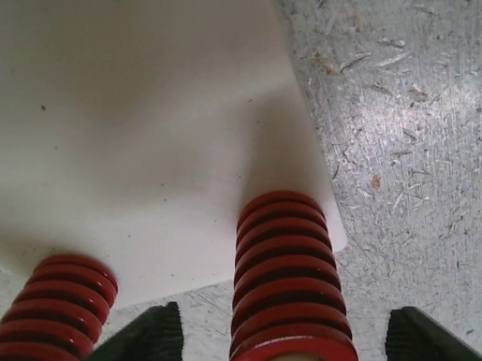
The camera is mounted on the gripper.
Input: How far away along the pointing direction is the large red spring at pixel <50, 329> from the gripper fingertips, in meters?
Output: 0.008
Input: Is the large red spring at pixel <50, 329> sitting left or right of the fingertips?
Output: left
